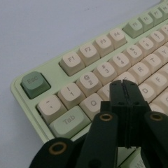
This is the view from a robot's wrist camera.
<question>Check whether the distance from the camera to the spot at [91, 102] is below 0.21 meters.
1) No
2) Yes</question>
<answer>2</answer>
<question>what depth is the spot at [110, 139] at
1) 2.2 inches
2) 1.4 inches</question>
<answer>1</answer>
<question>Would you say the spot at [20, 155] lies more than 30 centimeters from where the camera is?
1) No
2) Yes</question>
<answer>1</answer>
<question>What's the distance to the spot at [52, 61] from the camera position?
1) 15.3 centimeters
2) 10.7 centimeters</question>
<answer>1</answer>
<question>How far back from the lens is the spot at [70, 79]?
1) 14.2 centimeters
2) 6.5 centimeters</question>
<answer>1</answer>
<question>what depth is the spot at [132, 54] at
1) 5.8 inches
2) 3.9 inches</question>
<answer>1</answer>
